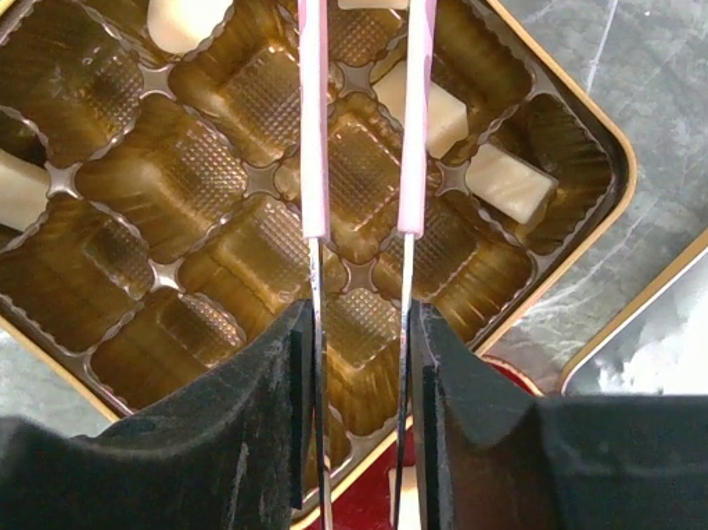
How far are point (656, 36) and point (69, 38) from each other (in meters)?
0.22

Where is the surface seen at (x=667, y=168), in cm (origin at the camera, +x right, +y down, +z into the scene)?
(13.1, -4.1, 24.2)

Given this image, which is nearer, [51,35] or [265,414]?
[265,414]

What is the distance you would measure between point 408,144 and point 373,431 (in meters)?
0.11

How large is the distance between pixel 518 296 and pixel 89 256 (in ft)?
0.54

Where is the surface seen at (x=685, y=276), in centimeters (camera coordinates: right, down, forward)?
(14.1, 0.5, 24.7)

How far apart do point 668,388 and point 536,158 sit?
12.3cm

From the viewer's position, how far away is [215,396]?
9.1 cm

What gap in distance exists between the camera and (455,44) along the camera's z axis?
20.2cm

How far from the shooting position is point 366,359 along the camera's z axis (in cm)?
24.5

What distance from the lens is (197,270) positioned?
204mm

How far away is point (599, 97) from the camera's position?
0.24 metres

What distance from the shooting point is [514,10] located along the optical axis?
0.759ft

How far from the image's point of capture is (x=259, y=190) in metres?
0.19

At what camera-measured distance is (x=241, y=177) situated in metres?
0.23

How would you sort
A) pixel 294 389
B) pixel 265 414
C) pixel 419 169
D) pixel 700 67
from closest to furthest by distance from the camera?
pixel 265 414 → pixel 294 389 → pixel 419 169 → pixel 700 67

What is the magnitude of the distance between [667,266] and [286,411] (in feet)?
0.68

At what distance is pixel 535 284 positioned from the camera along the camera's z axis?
195mm

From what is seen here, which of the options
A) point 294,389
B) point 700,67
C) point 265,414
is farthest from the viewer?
point 700,67

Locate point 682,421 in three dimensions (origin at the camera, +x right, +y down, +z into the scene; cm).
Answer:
(1.9, 0.9, 3.4)

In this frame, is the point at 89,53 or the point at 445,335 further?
the point at 89,53

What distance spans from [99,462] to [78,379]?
172 millimetres

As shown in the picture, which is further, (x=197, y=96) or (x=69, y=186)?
(x=197, y=96)
